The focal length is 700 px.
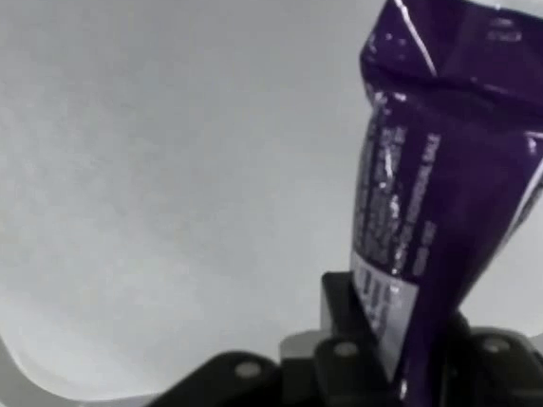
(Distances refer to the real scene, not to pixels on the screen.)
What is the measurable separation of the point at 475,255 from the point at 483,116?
0.025m

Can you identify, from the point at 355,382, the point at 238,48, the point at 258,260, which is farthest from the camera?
the point at 258,260

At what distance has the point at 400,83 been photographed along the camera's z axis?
0.128 meters

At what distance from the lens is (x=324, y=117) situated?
0.858 feet

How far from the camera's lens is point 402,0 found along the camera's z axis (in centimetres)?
13.0

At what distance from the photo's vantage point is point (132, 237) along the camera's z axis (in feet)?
0.942

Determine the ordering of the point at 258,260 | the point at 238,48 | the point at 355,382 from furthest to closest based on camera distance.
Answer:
the point at 258,260
the point at 238,48
the point at 355,382

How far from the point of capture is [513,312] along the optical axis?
30.4cm

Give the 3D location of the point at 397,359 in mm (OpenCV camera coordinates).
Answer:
(25, 31, 136)

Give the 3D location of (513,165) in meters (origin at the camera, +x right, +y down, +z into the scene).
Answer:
(0.042, -0.006, 0.122)

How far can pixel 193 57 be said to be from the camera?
0.251 m

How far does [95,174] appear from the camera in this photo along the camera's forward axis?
273 mm

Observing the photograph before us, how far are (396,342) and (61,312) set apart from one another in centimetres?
21.0

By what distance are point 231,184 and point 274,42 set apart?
5.8 centimetres

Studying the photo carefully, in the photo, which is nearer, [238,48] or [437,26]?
[437,26]

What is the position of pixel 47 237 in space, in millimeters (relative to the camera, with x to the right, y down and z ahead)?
(-93, 14, 287)

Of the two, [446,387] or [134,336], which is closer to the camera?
[446,387]

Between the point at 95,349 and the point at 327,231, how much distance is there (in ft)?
0.402

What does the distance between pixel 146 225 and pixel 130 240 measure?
1.0 centimetres

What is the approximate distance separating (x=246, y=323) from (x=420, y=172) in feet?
0.643

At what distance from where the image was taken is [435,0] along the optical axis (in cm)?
12.8

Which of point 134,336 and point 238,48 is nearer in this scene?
point 238,48

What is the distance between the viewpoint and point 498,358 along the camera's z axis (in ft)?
0.410
